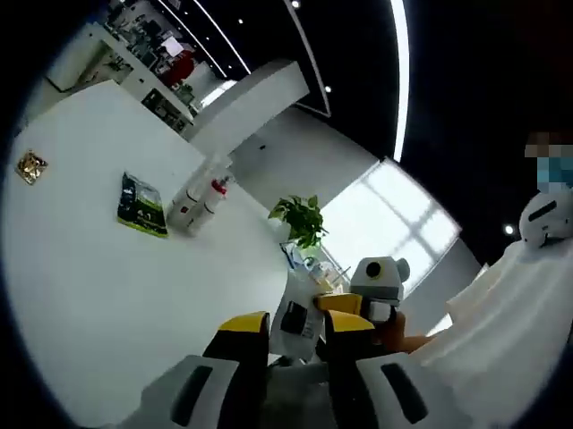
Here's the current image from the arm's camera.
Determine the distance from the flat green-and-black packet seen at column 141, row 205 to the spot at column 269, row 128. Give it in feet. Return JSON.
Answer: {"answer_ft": 13}
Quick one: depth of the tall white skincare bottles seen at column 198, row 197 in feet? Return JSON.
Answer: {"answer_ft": 1}
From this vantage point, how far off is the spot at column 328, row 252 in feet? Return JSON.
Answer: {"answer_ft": 9}
